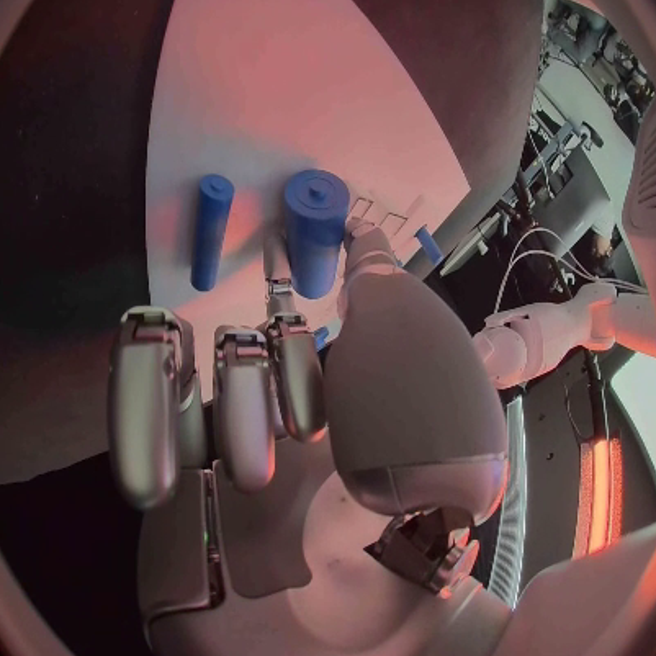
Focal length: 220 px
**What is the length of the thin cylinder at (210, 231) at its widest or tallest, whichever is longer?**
1.9 inches

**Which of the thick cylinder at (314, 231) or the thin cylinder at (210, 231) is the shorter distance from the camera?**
the thin cylinder

